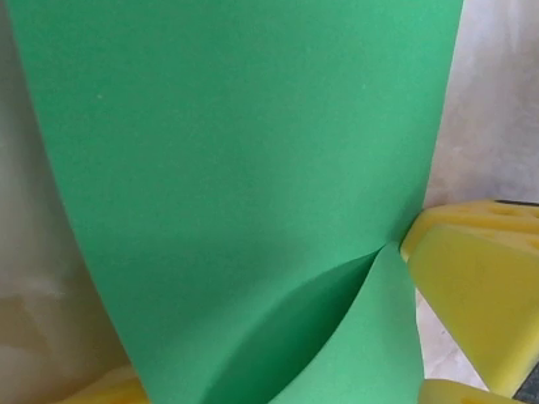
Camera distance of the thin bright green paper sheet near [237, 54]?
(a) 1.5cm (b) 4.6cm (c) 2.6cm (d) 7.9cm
(d)

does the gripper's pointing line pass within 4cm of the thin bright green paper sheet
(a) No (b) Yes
(a)

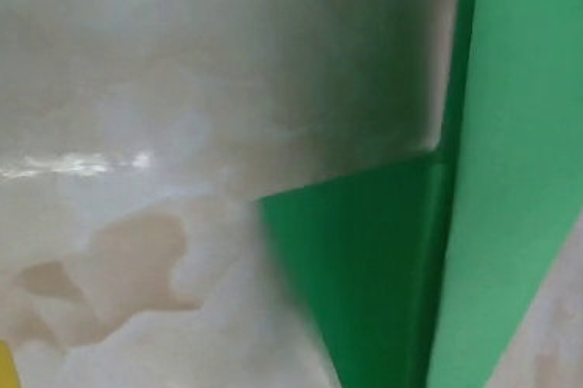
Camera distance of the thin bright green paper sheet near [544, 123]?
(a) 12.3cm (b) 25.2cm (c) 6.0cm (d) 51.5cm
(a)

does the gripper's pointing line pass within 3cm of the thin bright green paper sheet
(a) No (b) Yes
(a)

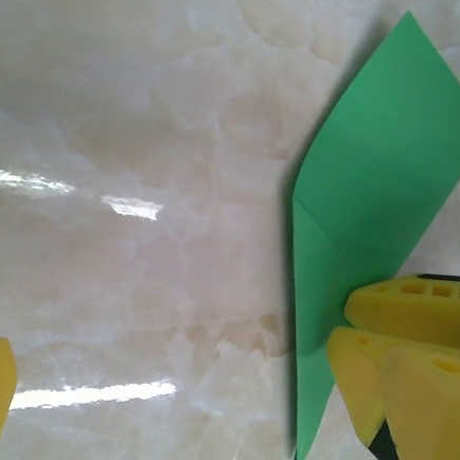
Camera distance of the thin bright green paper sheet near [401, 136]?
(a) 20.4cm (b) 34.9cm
(a)

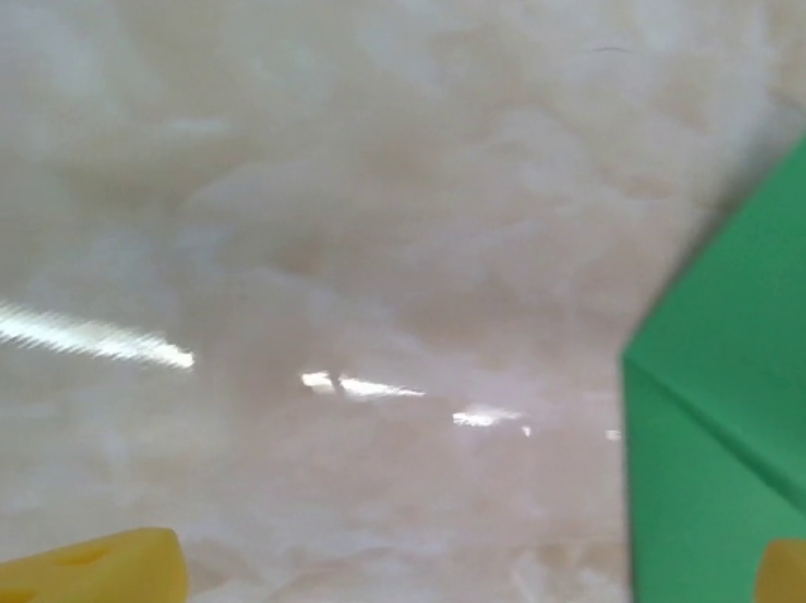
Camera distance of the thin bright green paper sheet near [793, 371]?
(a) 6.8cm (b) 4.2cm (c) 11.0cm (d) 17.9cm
(d)

